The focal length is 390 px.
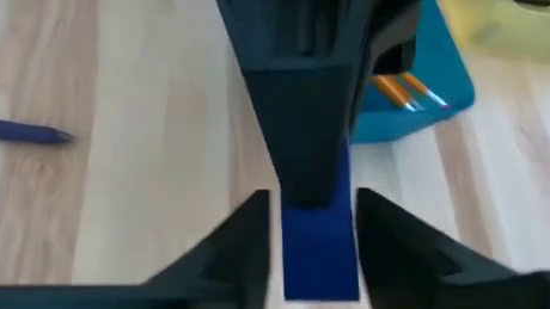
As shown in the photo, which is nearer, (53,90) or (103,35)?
(53,90)

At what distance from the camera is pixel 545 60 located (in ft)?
1.32

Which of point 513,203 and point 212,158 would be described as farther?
point 513,203

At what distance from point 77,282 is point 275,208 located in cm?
12.2

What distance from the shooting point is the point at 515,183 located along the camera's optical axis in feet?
1.08

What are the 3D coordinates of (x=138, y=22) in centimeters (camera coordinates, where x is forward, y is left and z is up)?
(27.8, 10.0, 9.7)

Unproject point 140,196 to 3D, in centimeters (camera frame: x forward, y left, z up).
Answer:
(23.6, 8.2, -2.5)

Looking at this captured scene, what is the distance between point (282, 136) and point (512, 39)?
0.36 metres

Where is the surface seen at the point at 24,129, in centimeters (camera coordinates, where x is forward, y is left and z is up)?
(22.1, 14.6, 1.5)

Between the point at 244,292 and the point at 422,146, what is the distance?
28.6 cm

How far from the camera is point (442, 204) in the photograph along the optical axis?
0.30m

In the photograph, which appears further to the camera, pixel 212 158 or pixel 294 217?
pixel 212 158

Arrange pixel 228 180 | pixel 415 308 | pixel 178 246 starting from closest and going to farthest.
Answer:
pixel 415 308 < pixel 178 246 < pixel 228 180

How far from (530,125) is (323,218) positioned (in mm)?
345

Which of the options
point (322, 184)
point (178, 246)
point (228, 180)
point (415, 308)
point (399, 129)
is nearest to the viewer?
point (415, 308)

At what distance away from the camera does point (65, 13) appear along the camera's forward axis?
10.38 inches

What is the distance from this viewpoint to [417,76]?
28.7cm

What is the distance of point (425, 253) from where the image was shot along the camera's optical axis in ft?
0.22

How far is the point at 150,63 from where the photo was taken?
0.27 meters

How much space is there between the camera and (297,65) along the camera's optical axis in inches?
3.62

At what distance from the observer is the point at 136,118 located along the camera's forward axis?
25.2 centimetres

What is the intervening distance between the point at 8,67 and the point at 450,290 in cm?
27.5

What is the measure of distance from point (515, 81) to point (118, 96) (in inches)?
14.23
